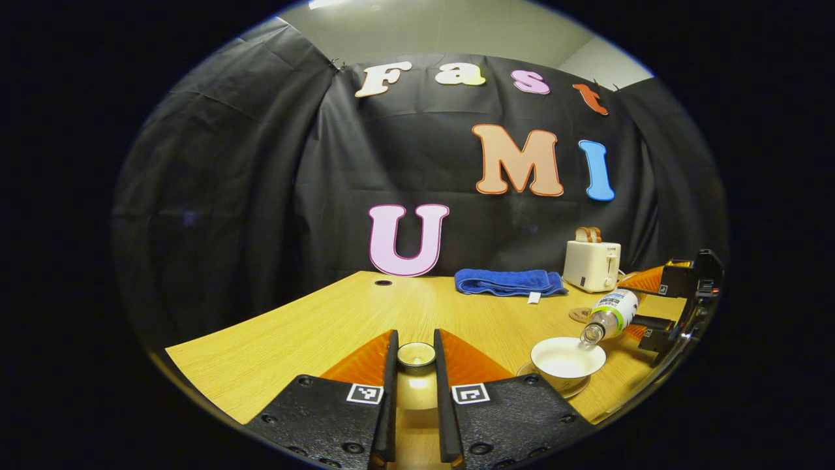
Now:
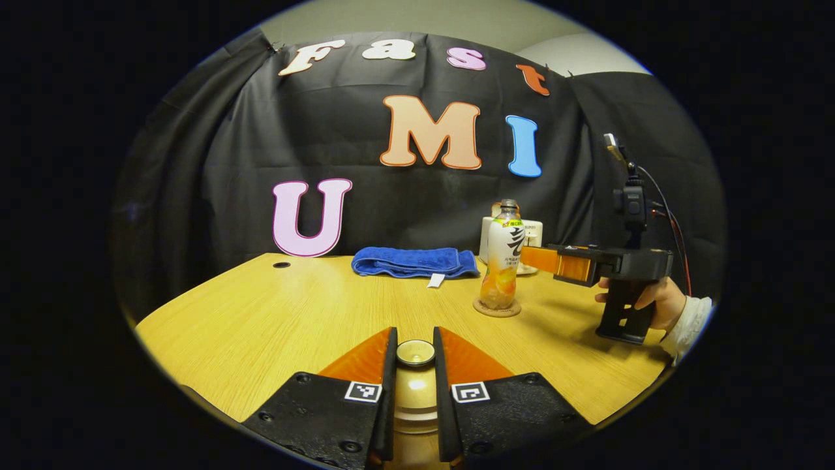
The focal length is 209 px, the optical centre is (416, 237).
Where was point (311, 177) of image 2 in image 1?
[408, 201]
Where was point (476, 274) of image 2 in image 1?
[565, 292]
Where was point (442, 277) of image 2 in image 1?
[539, 295]
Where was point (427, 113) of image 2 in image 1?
[512, 142]
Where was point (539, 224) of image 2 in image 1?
[618, 246]
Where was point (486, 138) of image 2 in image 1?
[565, 165]
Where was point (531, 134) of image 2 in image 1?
[602, 158]
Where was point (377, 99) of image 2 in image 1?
[464, 127]
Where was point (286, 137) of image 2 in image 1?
[379, 161]
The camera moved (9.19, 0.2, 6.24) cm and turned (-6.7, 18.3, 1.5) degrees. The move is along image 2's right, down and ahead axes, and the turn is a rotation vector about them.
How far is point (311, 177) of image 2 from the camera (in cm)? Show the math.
In image 1: (408, 201)
Lens distortion: too large to triangulate
Depth by eye ≈ 60.6 cm
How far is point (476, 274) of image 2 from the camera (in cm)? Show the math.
In image 1: (565, 292)
Lens distortion: too large to triangulate
Depth by eye ≈ 49.9 cm
